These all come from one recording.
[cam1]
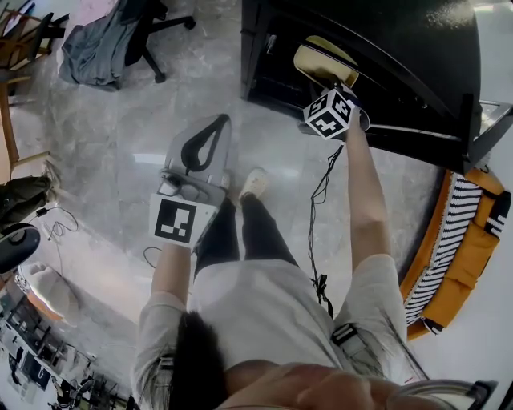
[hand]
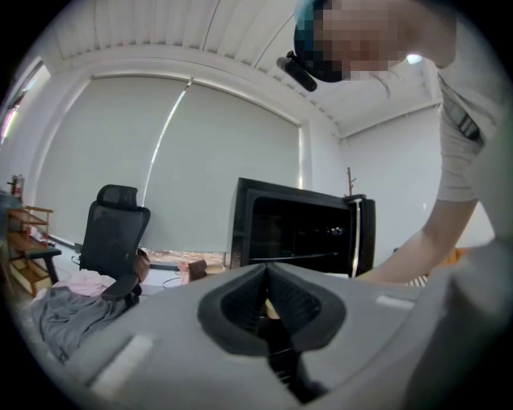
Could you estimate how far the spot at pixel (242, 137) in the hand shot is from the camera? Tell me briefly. Somewhere near 1.37 meters.
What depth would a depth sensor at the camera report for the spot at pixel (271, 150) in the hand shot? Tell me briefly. 1.55 meters or so.
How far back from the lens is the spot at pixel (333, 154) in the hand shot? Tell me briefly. Close to 1.92 meters.
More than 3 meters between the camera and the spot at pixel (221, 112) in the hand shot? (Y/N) N
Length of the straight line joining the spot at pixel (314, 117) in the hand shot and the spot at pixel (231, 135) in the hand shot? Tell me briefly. Straight line: 1.56 meters.
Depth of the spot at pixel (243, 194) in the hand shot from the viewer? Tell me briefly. Around 0.25 meters.
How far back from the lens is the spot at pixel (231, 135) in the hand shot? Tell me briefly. 1.31 meters, roughly.
